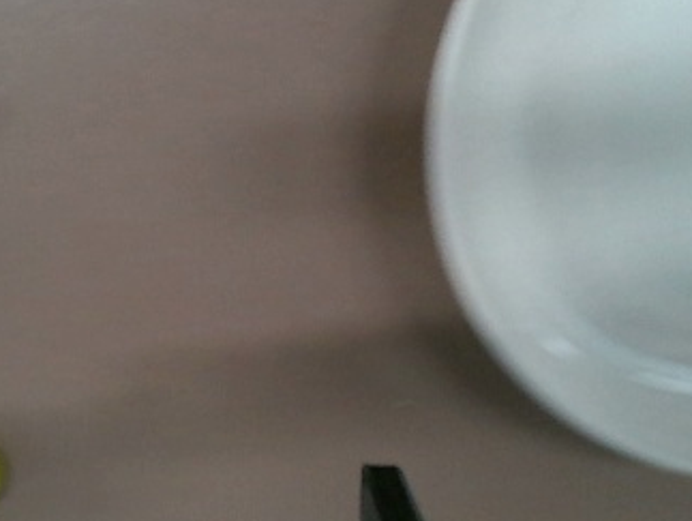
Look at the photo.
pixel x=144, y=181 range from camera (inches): 9.6
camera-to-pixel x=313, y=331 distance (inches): 10.3
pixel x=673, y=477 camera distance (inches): 11.2
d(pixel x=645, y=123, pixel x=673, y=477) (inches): 4.5
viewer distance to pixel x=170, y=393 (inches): 10.4
